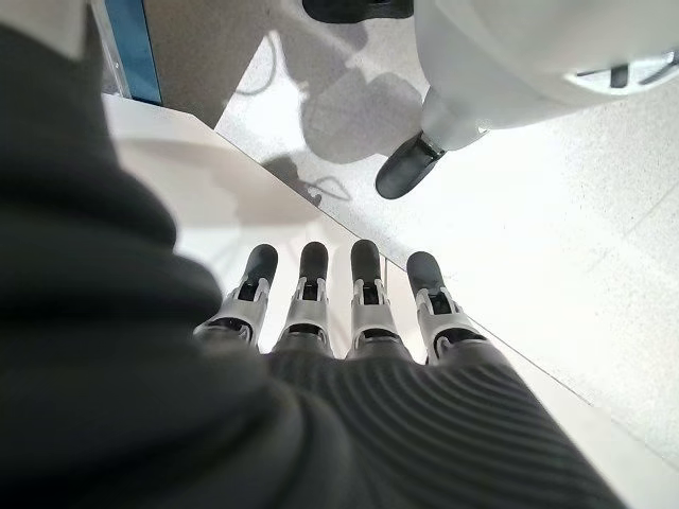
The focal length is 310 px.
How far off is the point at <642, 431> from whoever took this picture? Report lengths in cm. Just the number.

52.2

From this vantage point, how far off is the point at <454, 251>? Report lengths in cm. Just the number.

56.0

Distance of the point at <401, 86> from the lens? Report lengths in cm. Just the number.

52.5

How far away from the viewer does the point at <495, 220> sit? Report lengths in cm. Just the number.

53.6

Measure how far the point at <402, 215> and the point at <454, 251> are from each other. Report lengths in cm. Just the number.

11.1

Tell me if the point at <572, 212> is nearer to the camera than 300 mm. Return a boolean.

False

